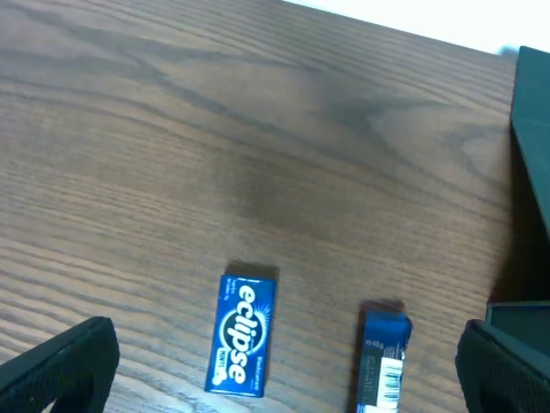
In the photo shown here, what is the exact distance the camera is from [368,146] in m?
0.310

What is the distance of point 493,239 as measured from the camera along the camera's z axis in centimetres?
29.2

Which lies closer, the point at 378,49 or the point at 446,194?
the point at 446,194

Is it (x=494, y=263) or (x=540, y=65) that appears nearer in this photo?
(x=494, y=263)

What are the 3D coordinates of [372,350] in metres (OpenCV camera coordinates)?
(0.066, 0.096, 0.246)

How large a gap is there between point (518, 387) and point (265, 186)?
242mm

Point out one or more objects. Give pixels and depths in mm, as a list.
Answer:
- blue Eclipse box [244, 333]: 249 mm
- blue bar [384, 358]: 242 mm

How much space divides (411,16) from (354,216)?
0.198 meters

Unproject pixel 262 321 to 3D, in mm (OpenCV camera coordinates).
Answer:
(-8, 78, 251)

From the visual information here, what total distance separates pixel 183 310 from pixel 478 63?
1.089ft

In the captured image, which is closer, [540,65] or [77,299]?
[77,299]

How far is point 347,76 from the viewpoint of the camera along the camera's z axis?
32.7 cm

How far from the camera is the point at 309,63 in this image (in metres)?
0.329

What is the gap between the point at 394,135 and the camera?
0.313m

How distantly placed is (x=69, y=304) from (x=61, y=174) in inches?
4.00

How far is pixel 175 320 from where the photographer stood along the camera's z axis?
0.894ft

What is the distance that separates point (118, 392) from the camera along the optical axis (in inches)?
10.24

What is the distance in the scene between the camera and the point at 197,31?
33.5cm
